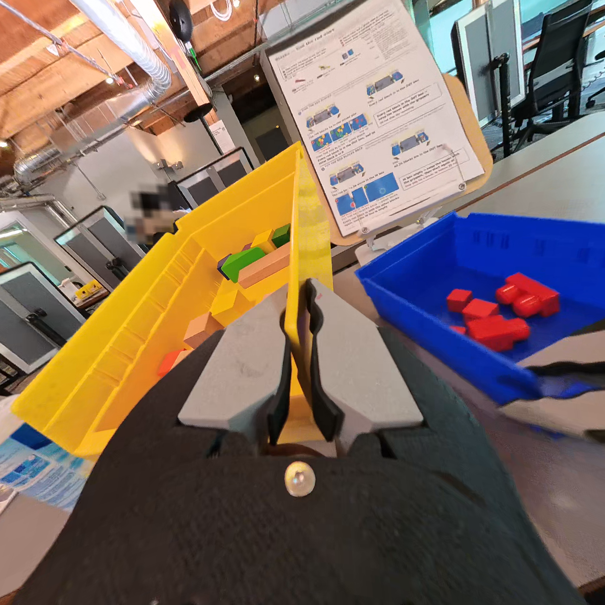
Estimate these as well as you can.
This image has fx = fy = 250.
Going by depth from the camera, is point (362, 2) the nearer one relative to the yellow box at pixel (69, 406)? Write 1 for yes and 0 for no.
0

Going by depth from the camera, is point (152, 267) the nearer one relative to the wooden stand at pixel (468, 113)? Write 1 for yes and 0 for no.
1

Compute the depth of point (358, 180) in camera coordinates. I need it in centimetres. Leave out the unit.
51.6

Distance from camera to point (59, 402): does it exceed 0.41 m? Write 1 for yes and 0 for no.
0

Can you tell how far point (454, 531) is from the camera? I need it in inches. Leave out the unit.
1.7

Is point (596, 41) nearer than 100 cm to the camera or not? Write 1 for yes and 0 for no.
0

